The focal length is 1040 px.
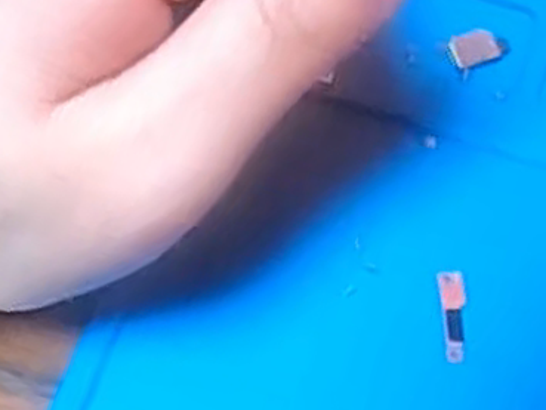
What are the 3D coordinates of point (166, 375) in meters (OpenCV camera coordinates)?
(-0.020, 0.032, 0.193)

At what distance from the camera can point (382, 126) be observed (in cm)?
21.6

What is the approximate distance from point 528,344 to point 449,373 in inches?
0.66

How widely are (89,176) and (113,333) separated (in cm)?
6.0

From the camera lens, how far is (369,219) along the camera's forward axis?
0.680 ft

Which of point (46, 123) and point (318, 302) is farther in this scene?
point (318, 302)

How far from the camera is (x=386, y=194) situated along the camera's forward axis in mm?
210

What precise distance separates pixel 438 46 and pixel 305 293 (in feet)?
0.211

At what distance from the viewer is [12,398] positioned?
7.57 inches

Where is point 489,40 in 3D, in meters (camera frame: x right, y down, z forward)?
(0.046, -0.035, 0.226)

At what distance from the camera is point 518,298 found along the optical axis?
20.1cm

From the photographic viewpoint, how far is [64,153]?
14.2 centimetres

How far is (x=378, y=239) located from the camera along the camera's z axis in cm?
20.5

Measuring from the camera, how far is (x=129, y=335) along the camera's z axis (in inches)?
7.69

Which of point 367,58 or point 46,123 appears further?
point 367,58

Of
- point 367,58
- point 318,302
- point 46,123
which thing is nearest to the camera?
point 46,123

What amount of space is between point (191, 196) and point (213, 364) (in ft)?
0.189

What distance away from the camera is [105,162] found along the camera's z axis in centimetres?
14.2

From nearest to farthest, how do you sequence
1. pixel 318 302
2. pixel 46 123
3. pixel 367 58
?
pixel 46 123 < pixel 318 302 < pixel 367 58

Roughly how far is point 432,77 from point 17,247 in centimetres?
10.6

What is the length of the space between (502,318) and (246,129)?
0.079 metres

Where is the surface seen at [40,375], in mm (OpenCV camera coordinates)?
(-43, 32, 195)
